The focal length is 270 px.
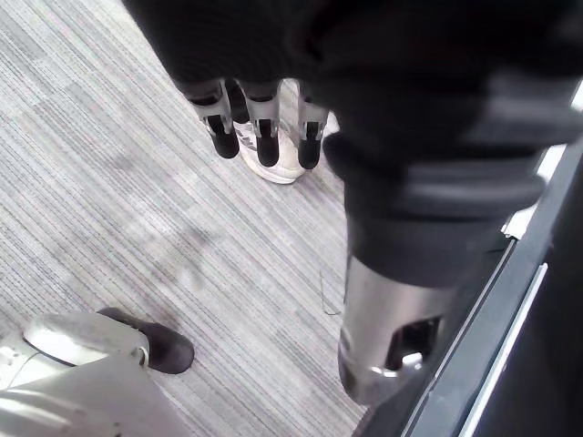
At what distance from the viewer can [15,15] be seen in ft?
1.855

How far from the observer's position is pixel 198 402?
1.659 ft

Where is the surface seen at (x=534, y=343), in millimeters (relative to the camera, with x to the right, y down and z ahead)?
(495, 249, 589)

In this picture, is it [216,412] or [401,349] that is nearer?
[401,349]

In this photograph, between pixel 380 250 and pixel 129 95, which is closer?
pixel 380 250

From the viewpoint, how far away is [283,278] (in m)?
0.603

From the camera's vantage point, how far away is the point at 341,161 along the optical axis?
74 millimetres

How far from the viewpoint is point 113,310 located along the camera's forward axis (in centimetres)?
50.4

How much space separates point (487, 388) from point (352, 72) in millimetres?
691

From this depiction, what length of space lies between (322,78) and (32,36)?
837 mm

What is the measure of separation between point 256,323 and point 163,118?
48.3 centimetres

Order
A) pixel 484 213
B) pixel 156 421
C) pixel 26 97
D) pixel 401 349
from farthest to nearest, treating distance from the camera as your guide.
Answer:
pixel 26 97
pixel 156 421
pixel 401 349
pixel 484 213

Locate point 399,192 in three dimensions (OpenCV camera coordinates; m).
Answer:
(0.024, -0.008, 0.066)

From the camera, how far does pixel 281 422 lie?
533 mm

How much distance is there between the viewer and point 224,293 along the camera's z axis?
22.18 inches

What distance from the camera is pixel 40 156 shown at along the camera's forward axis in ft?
1.724

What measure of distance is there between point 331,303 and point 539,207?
564mm

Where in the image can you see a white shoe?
(278,166)
